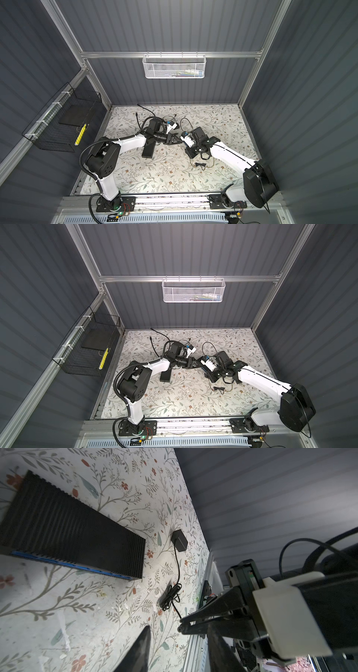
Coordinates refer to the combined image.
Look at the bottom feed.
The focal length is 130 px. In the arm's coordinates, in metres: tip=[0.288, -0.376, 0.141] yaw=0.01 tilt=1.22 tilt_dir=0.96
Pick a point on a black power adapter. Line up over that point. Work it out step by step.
Black power adapter: at (179, 543)
Spot straight below the gripper: (178, 633)
Offset right in the picture: about 0.168 m
Offset up in the picture: about 0.187 m
Picture right, in the arm's axes = (cos(yaw), sin(yaw)) = (cos(0.01), sin(0.01)) = (1.000, 0.010)
Picture up, in the arm's axes = (-sin(yaw), cos(yaw)) = (-0.010, 1.000)
Move = offset right * picture right + offset up * picture up = 0.168 * (1.000, 0.010) + 0.187 * (-0.010, 1.000) = (0.166, 0.189) m
Target = tip + move = (0.288, -0.376) + (0.166, 0.189) = (0.454, -0.187) m
Length of the move = sqrt(0.166^2 + 0.189^2) = 0.252 m
Lined up already (within 0.02 m)? 0.252 >= 0.02, so no
